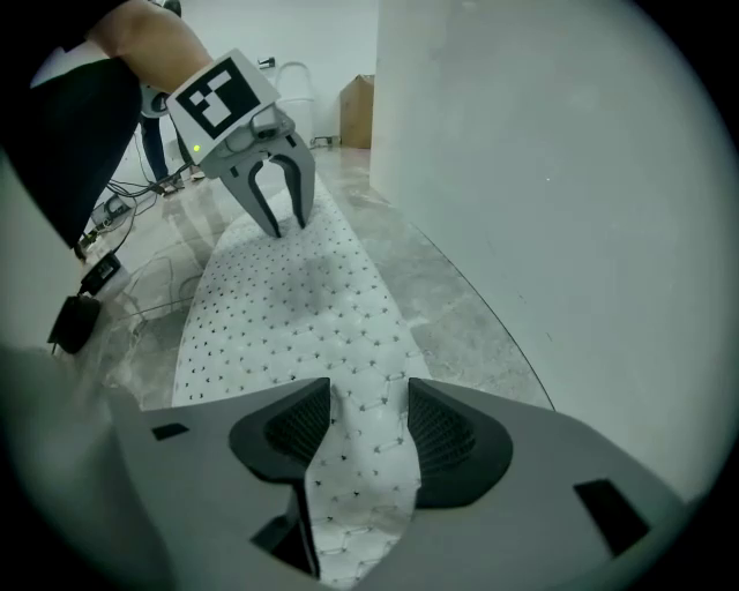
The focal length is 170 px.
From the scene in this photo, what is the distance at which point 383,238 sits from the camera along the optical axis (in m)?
0.249

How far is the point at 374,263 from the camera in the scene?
209 millimetres

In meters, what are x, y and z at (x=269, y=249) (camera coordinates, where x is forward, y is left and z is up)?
(0.189, 0.115, 0.052)

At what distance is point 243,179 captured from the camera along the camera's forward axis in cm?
13.9

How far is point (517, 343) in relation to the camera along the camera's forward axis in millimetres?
141

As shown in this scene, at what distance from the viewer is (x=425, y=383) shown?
0.327 ft

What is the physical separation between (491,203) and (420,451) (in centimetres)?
22.1

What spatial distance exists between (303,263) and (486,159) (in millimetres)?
215

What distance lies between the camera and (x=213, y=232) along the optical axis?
261 mm

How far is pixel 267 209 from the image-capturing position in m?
0.175

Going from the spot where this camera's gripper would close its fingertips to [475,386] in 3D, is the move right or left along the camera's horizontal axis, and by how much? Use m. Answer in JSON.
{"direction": "right", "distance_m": 0.095}

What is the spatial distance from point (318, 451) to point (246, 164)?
0.865 feet

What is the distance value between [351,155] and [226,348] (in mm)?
1199

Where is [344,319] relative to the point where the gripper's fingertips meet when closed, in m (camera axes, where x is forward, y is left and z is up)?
(0.034, 0.011, 0.032)

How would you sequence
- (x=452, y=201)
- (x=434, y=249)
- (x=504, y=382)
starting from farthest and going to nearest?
(x=434, y=249), (x=452, y=201), (x=504, y=382)

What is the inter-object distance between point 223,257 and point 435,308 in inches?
10.84

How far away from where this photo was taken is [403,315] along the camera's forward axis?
162 mm

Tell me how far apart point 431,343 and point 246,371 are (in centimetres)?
15.4

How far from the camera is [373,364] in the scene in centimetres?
12.5

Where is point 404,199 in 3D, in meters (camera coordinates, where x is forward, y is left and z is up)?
(0.296, -0.070, 0.175)

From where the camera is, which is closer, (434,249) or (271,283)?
(271,283)

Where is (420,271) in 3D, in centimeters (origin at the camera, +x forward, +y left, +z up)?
(20.4, -6.5, 2.6)

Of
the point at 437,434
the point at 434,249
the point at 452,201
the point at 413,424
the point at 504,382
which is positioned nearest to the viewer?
the point at 437,434

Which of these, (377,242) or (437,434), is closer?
(437,434)

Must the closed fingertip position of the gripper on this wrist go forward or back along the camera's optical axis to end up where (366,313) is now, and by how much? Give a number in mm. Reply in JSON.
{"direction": "forward", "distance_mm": 37}

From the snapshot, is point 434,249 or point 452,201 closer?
point 452,201

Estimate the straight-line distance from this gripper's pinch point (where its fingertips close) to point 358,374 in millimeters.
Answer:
16
